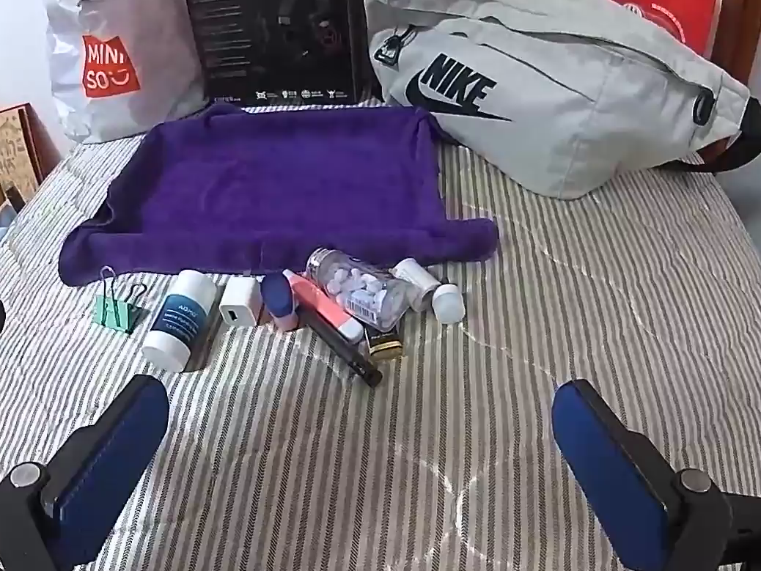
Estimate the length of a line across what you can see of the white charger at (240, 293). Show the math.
True size ~ 3.8 cm
Opposite edges: (240, 276), (240, 326)
Size in pixels = 326 - 276 = 50 px
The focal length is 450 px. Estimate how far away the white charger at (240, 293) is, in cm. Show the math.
Distance from the camera = focal length * true size / size in pixels = 450 * 3.8 / 50 = 34.2 cm
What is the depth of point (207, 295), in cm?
33.4
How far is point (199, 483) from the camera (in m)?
0.25
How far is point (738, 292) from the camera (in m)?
0.32
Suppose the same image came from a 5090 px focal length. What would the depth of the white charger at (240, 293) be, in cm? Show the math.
Distance from the camera = focal length * true size / size in pixels = 5090 * 3.8 / 50 = 386.8 cm
